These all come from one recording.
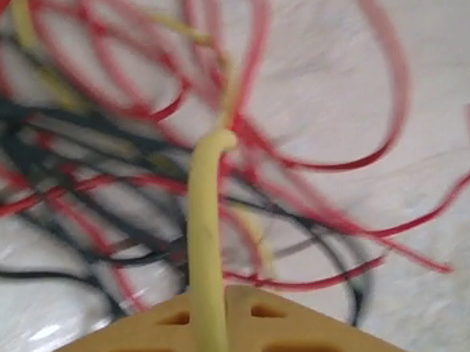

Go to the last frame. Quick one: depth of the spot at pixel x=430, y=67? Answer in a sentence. Relative to the camera, the spot at pixel x=430, y=67 sits at a depth of 277 millimetres.
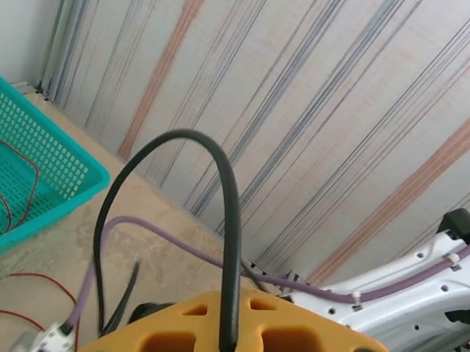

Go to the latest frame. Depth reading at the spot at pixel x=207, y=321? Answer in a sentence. The range from the camera to the spot at pixel x=207, y=321 is 75 millimetres.
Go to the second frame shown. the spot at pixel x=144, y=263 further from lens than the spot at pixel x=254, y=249 no
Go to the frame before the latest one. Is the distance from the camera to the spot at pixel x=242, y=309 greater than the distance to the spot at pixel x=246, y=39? no
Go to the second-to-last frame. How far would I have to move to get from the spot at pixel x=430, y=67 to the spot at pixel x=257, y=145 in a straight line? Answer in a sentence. A straight line from the spot at pixel x=430, y=67 to the spot at pixel x=257, y=145 would be 118 millimetres long.
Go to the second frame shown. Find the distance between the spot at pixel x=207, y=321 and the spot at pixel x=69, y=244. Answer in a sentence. The 3D distance between the spot at pixel x=207, y=321 and the spot at pixel x=69, y=244 comes to 616 millimetres.
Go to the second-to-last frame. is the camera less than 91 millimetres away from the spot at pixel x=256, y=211 no
